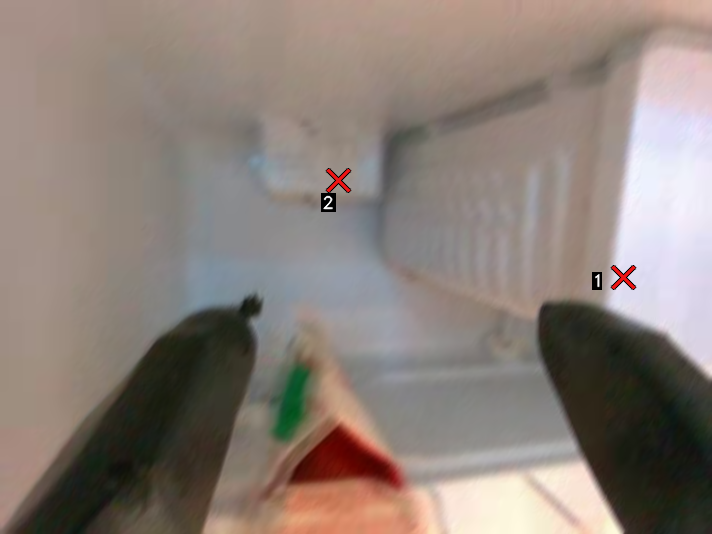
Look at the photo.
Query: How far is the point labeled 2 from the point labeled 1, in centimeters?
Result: 22.9
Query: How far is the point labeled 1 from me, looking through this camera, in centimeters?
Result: 13.5
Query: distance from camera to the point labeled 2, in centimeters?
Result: 33.3
